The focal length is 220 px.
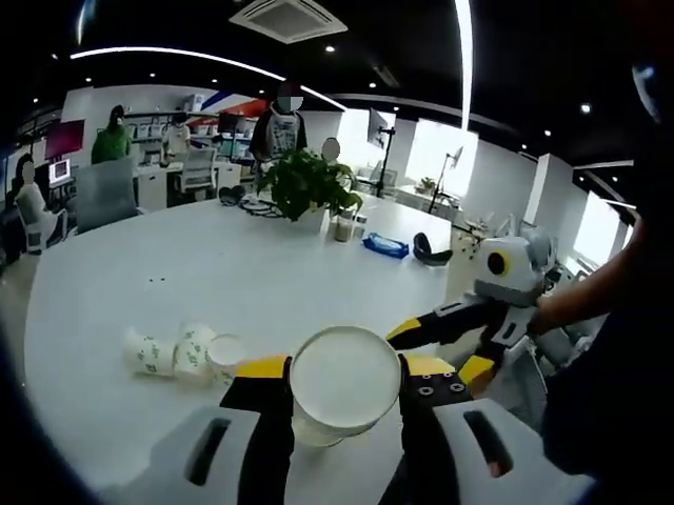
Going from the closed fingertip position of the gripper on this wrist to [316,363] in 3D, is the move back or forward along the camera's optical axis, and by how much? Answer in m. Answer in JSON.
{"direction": "back", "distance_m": 0.033}

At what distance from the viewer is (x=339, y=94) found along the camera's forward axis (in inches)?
184.97

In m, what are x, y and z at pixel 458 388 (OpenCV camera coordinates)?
(0.044, 0.052, 0.064)

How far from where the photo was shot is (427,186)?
4029mm

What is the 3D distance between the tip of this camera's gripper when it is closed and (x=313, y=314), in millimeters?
346

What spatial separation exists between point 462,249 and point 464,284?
151.0 cm

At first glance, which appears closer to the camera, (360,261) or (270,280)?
(270,280)

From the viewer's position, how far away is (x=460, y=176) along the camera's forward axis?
475.8cm

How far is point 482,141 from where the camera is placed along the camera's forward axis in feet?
14.02

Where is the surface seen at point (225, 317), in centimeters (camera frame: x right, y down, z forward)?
(-22.9, 12.8, 38.1)

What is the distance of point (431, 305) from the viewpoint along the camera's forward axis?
1.838ft

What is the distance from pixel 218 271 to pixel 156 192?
2.47 metres

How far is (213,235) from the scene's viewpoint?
2.244 feet

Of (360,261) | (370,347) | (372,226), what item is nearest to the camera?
(370,347)

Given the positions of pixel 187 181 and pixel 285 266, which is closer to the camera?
pixel 285 266

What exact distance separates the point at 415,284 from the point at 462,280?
239.4 cm

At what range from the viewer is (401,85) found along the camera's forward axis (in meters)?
3.75

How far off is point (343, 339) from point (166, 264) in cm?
60.2

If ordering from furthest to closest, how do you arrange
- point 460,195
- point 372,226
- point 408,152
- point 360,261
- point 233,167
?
point 408,152, point 460,195, point 233,167, point 372,226, point 360,261

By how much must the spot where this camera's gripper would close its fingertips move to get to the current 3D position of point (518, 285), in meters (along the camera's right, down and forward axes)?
(0.175, -0.017, 0.042)

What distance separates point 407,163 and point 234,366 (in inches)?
235.37

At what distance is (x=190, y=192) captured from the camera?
2.33 meters

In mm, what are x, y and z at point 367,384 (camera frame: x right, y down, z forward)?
(11, 58, 85)

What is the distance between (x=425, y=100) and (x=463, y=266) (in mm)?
3703

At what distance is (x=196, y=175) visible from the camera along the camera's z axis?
2304 millimetres

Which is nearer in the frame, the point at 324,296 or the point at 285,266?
the point at 324,296

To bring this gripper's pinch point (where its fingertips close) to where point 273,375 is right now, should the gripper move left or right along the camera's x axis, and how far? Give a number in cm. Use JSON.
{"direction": "left", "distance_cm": 2.8}
